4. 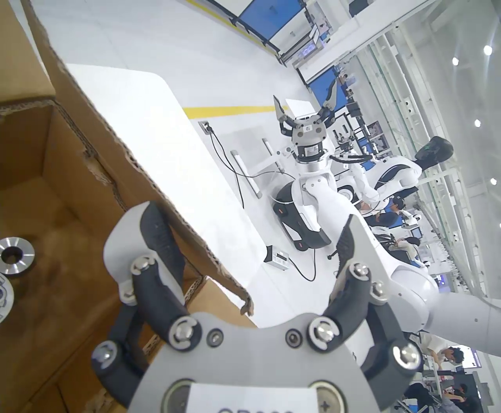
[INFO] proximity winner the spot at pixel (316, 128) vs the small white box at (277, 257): The spot at pixel (316, 128).
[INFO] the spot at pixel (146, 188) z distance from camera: 0.11 m.
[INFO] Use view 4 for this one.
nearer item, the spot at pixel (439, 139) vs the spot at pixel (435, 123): The spot at pixel (439, 139).
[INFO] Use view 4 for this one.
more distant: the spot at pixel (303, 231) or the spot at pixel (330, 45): The spot at pixel (330, 45).
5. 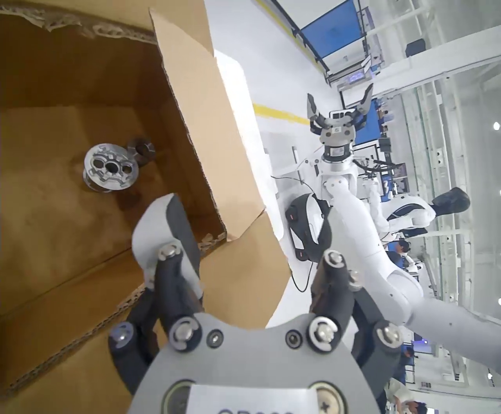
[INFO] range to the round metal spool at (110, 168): 0.23 m.
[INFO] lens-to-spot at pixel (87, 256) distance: 0.23 m.
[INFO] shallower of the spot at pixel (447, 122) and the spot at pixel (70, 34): The spot at pixel (70, 34).
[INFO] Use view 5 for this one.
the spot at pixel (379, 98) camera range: 4.95 m.
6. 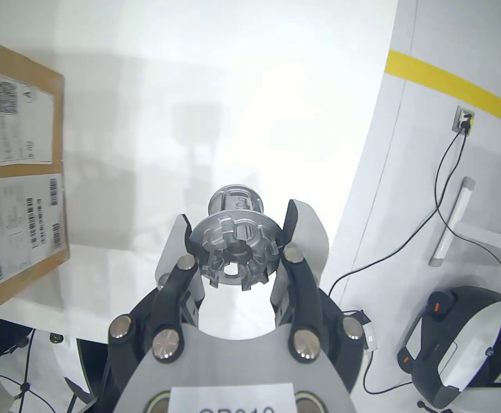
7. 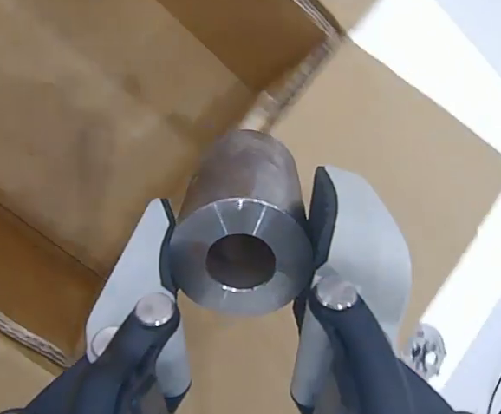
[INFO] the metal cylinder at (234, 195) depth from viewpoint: 0.10 m.
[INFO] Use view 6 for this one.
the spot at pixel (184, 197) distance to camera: 0.24 m.
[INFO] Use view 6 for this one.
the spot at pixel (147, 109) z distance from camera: 0.22 m.
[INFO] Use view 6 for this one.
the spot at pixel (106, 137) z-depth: 0.22 m.
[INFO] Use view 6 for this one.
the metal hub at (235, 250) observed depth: 0.11 m.
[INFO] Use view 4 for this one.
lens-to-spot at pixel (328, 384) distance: 0.05 m.
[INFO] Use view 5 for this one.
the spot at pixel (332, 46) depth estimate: 3.63 m.
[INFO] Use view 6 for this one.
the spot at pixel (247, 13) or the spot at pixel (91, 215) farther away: The spot at pixel (91, 215).
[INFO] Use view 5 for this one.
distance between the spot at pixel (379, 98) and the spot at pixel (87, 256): 6.71 m.
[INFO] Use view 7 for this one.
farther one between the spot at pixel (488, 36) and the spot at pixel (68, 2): The spot at pixel (488, 36).
